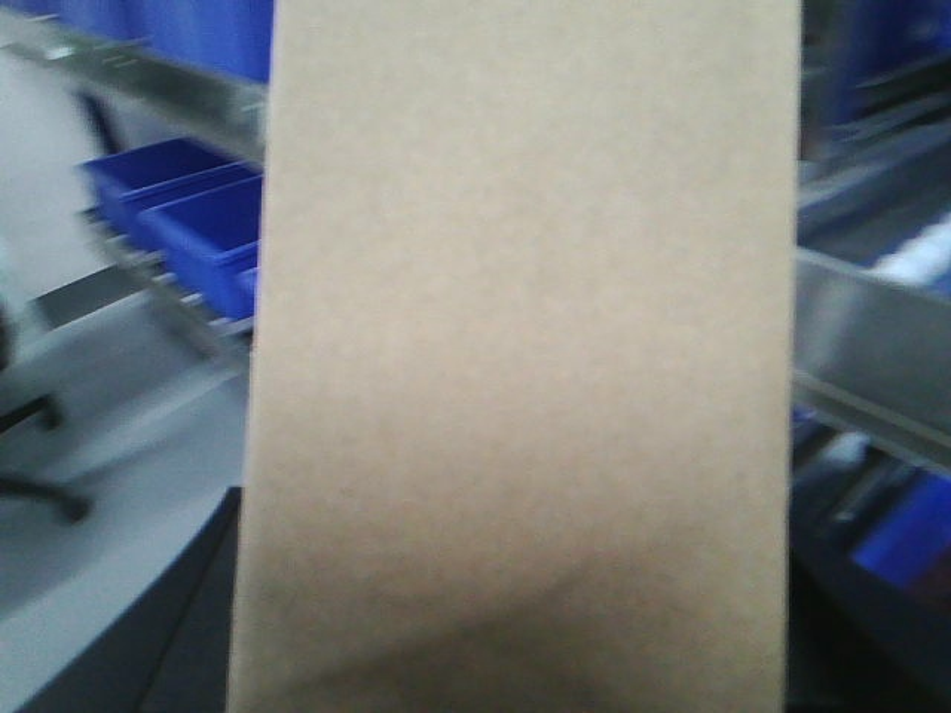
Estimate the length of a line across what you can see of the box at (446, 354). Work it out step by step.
Real span ≈ 5.9 cm
Edges: (254, 350), (789, 363)
Span in the image = √((789 - 254)² + (363 - 350)²) = 535 px
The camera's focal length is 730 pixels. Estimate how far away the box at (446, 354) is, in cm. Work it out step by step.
Depth = focal length × real span / span in the image = 730 × 5.9 / 535 = 8.1 cm
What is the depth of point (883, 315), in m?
0.42
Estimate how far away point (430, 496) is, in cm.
7.9
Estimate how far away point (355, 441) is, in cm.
8.0
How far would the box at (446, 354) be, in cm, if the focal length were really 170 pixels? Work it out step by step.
Depth = focal length × real span / span in the image = 170 × 5.9 / 535 = 1.9 cm
